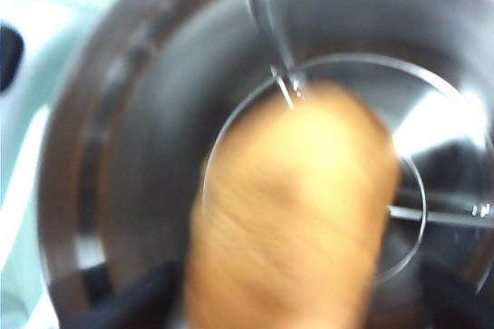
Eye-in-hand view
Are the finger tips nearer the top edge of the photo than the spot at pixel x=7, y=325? yes
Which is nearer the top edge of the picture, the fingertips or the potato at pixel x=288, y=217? the potato at pixel x=288, y=217
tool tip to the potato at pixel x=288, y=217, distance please 1.2 in
